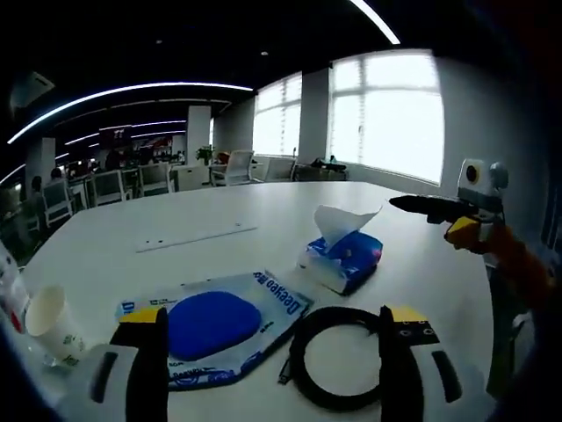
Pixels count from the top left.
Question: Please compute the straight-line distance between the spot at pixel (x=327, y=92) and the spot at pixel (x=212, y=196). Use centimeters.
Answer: ~269.7 centimetres

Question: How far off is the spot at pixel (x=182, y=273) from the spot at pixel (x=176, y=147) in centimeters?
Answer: ~580.0 centimetres

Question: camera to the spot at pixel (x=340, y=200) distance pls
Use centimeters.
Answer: ~83.1 centimetres

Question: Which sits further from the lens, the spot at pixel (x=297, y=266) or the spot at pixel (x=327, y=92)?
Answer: the spot at pixel (x=327, y=92)

